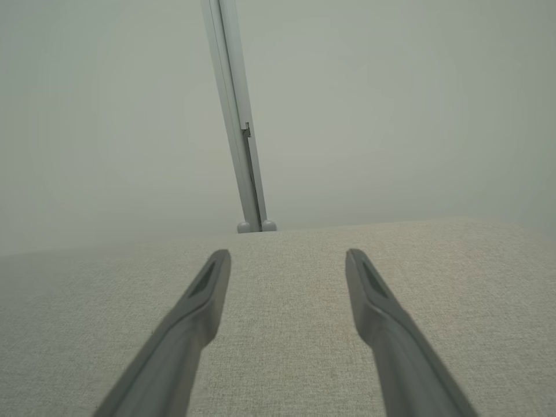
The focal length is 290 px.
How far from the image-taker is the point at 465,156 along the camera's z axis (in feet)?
2.29

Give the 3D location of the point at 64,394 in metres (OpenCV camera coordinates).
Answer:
(-0.177, 0.154, 0.222)

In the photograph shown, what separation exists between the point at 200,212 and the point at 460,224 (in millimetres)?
633

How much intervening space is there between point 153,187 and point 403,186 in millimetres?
670

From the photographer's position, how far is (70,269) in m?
0.43

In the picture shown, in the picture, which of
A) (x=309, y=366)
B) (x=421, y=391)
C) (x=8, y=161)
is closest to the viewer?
(x=421, y=391)

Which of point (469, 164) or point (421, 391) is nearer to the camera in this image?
point (421, 391)

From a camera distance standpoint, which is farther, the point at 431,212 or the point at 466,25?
the point at 431,212

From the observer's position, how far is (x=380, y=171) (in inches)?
28.81

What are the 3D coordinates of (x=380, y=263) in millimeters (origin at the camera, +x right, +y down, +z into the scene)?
(127, 68, 349)

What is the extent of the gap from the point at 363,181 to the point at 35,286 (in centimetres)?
68.7

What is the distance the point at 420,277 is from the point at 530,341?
0.11 m

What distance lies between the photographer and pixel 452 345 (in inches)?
9.07

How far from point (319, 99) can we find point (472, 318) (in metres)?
0.56

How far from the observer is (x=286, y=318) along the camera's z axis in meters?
0.27

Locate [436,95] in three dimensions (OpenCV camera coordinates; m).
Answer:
(0.357, -0.254, 0.653)

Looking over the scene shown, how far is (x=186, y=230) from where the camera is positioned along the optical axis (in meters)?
0.84

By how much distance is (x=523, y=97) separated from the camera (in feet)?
2.09

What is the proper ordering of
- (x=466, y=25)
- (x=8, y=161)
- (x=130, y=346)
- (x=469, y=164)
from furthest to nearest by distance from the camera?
1. (x=8, y=161)
2. (x=469, y=164)
3. (x=466, y=25)
4. (x=130, y=346)

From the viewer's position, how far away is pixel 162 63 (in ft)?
2.23

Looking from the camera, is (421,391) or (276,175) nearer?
(421,391)

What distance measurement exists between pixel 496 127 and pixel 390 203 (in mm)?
292

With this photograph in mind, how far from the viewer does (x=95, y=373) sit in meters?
0.24
